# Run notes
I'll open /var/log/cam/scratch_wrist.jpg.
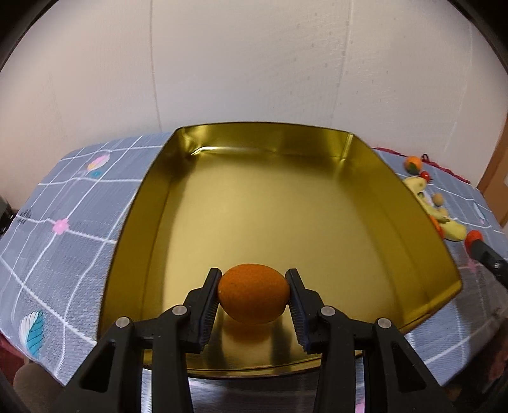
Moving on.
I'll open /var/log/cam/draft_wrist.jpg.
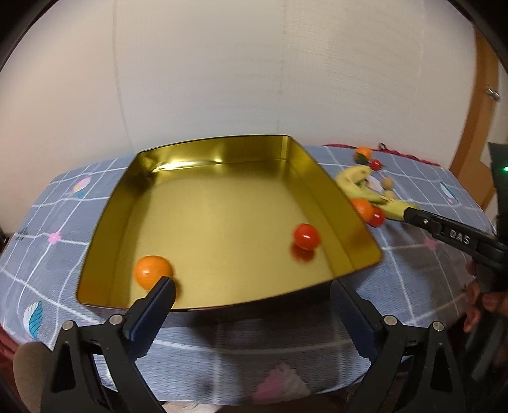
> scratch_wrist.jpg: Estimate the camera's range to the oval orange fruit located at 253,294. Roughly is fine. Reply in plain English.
That's 0.09 m.
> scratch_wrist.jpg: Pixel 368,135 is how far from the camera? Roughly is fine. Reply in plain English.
I'd say 0.37 m.
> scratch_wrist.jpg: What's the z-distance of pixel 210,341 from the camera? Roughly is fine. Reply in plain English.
0.12 m, roughly.
